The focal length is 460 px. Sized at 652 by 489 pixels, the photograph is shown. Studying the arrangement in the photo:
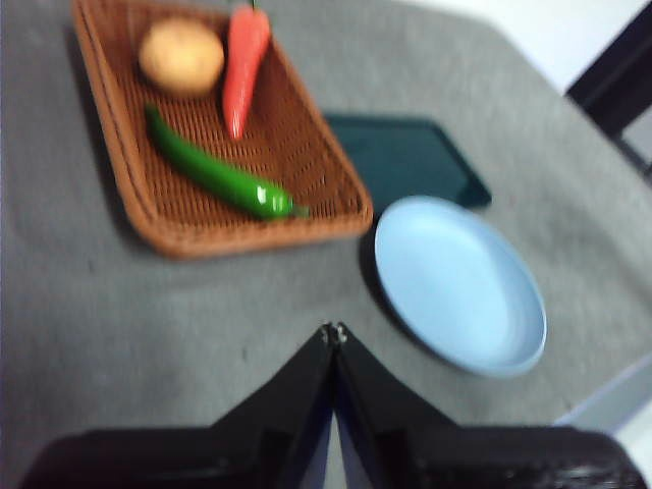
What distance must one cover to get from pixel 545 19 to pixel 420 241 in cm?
88.3

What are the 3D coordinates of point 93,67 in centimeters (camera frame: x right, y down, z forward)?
(-17.9, -13.3, 34.7)

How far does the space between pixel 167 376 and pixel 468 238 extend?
35.9 centimetres

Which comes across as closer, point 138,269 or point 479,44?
point 138,269

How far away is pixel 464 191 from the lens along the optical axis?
0.59 metres

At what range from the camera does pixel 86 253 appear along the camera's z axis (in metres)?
0.32

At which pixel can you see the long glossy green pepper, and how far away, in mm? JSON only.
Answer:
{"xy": [214, 173], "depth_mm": 374}

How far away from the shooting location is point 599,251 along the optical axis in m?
0.66

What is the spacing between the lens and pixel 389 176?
536mm

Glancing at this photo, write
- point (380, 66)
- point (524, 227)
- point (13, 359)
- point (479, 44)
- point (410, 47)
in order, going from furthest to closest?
point (479, 44) > point (410, 47) > point (380, 66) > point (524, 227) > point (13, 359)

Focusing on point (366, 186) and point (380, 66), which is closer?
point (366, 186)

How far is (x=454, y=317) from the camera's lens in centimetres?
45.3

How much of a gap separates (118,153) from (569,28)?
1173 mm

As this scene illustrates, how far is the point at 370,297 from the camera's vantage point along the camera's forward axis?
41.8 centimetres

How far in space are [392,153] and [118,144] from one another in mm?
332

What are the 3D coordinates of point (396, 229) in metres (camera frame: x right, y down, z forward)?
(0.066, -0.016, 0.480)

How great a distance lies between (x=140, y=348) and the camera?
0.992 feet

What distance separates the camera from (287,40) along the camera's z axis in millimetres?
626
